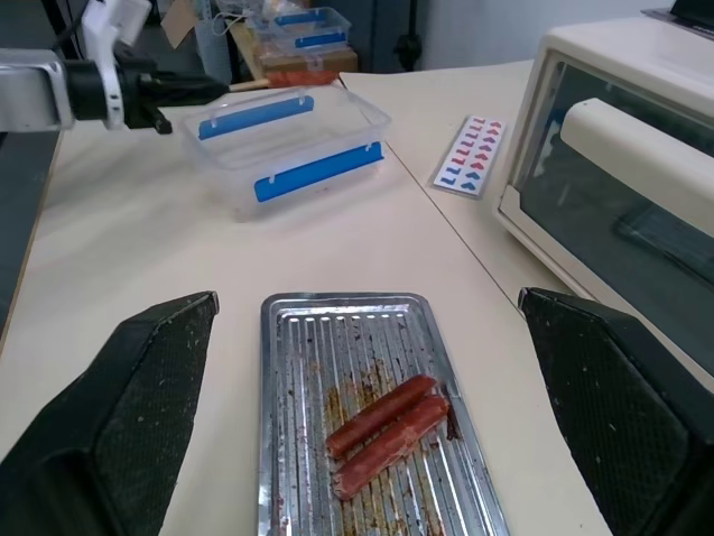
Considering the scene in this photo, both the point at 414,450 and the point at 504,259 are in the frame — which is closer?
the point at 414,450

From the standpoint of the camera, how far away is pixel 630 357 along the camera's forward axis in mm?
68

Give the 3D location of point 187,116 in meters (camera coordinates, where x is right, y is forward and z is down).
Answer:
(-0.179, 0.462, -0.160)

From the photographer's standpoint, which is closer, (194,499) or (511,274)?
(194,499)

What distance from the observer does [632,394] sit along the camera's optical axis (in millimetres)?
66

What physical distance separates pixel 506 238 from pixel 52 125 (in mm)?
429

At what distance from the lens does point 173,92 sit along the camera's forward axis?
0.405 meters

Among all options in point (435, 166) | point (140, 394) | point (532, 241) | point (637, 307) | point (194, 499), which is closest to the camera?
point (140, 394)

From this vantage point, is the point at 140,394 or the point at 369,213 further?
the point at 369,213

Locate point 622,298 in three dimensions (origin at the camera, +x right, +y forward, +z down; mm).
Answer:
(200, 333, 23)

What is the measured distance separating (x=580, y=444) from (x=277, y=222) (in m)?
0.403

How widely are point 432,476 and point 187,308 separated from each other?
23.4 centimetres

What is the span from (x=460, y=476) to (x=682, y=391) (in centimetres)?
24.0

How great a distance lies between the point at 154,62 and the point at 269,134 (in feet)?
0.553

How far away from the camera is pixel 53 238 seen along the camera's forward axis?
0.410 m

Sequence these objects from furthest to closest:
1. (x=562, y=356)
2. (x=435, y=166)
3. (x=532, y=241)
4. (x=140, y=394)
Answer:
(x=435, y=166) → (x=532, y=241) → (x=562, y=356) → (x=140, y=394)

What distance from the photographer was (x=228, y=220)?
0.450 m

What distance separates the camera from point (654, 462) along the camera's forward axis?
61mm

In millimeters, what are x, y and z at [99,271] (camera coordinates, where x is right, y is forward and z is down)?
(-227, 384, 4)

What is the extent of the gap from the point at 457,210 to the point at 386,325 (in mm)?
207

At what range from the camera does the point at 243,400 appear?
307 millimetres

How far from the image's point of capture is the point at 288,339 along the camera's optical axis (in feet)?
1.082

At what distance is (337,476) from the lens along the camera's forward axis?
0.253 meters
